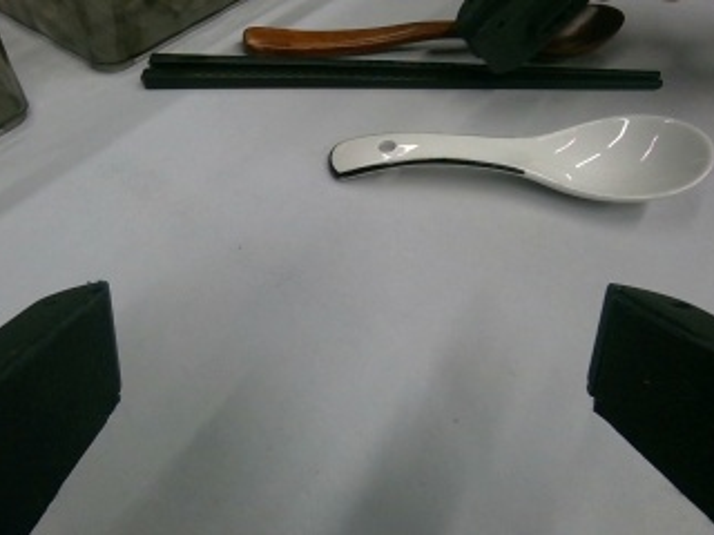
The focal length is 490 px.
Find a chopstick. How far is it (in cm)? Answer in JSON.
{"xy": [177, 72], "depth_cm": 19.6}
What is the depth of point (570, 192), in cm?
17.1
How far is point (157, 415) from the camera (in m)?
0.122
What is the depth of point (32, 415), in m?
0.063
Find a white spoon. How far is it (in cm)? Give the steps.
Pixel: (630, 159)
Endpoints: (331, 159), (712, 159)
Size in the image = 712 − 331 = 381 px
True size ≈ 13.4 cm
Depth = focal length × true size / size in the image = 490 × 13.4 / 381 = 17.2 cm
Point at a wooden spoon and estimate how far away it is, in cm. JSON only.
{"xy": [594, 25], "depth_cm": 22.4}
